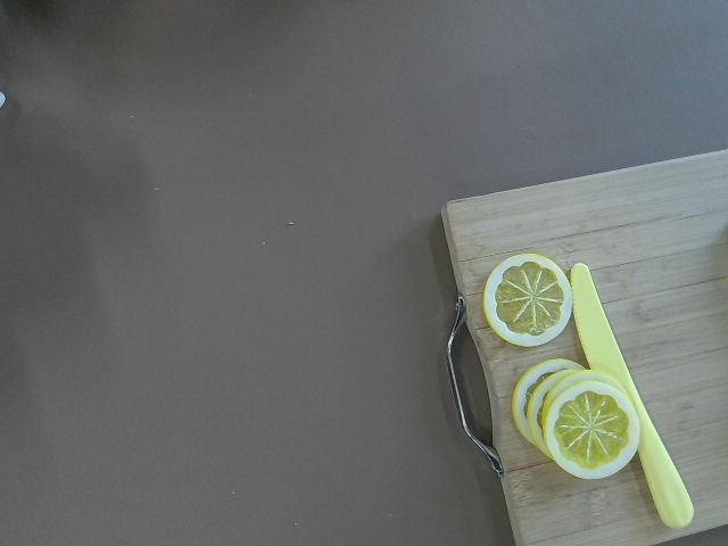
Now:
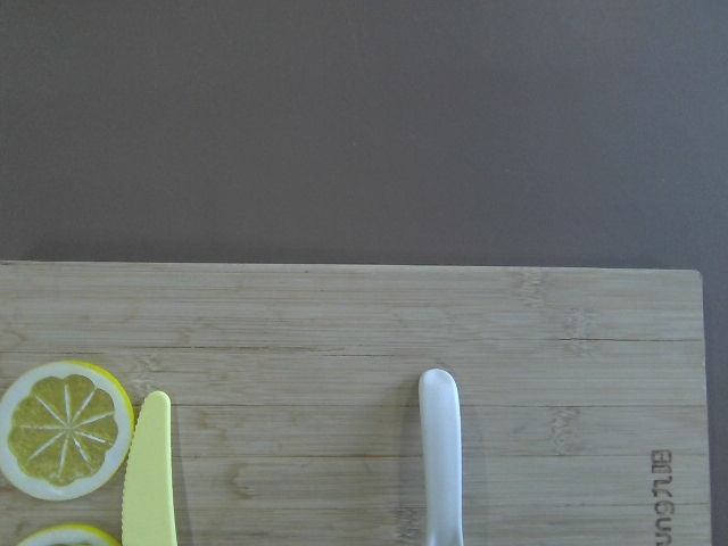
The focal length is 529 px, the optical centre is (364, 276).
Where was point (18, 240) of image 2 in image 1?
[444, 190]
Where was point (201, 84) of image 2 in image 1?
[529, 64]
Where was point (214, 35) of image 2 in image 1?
[527, 30]
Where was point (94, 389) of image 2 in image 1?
[541, 269]
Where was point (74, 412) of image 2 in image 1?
[533, 286]
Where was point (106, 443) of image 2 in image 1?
[558, 301]
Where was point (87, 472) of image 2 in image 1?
[551, 323]
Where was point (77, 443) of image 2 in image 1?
[541, 305]
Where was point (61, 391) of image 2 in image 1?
[521, 275]
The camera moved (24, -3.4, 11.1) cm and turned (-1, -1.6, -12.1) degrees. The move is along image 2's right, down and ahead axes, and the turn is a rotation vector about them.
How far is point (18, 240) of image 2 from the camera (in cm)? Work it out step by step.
In image 1: (444, 190)
Lens distortion: small
Corrected for the turn = (444, 190) rotated by (1, 1.6, 12.1) degrees = (477, 201)
Parallax in x = 477 - 18 = 459 px
Pixels from centre = 477 - 364 = 113 px
Depth = (focal length * move right - pixels from centre * move ahead) / parallax = (529 * 24 - 113 * 11.1) / 459 = (12696 - 1254.3) / 459 = 11441.7 / 459 = 24.9 cm
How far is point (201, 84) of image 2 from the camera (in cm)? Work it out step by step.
In image 1: (529, 64)
Lens distortion: small
Corrected for the turn = (529, 64) rotated by (1, 1.6, 12.1) degrees = (589, 93)
Parallax in x = 589 - 201 = 388 px
Pixels from centre = 589 - 364 = 225 px
Depth = (focal length * move right - pixels from centre * move ahead) / parallax = (529 * 24 - 225 * 11.1) / 388 = (12696 - 2497.5) / 388 = 10198.5 / 388 = 26.3 cm
